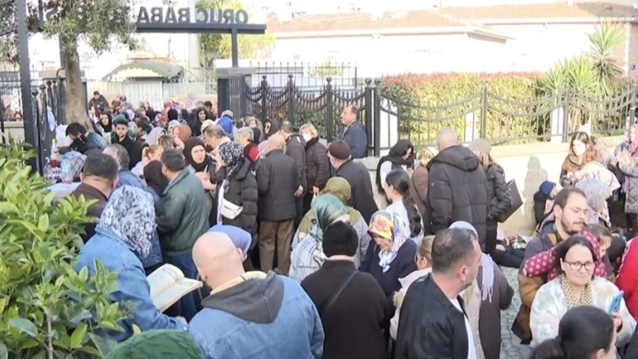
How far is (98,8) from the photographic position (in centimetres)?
1519

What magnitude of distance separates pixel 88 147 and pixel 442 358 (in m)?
6.65

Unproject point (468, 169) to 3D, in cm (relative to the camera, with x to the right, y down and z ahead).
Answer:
(140, -9, 662)

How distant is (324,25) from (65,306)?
44.8 metres

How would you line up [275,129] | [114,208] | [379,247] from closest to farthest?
[114,208]
[379,247]
[275,129]

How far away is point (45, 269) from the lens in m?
3.13

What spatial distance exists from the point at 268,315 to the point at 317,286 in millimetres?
975

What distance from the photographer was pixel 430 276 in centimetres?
360

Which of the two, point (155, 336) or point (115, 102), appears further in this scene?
point (115, 102)

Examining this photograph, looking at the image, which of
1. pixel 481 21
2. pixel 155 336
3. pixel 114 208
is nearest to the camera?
pixel 155 336

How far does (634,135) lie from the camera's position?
9354 mm

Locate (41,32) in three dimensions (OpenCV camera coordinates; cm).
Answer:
(-613, -325, 1561)

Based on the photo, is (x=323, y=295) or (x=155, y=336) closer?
(x=155, y=336)

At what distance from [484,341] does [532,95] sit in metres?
12.2

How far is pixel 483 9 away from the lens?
156 ft

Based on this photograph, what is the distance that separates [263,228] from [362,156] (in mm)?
2546

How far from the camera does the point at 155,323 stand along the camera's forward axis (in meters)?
3.50

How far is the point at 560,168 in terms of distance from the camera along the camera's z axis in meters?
12.0

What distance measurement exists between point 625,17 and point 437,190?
36.6 meters

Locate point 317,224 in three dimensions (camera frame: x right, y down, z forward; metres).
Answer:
(-0.01, 0.34, 5.45)

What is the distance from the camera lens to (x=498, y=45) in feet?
136

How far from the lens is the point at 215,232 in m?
3.56

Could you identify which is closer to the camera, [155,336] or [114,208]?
[155,336]
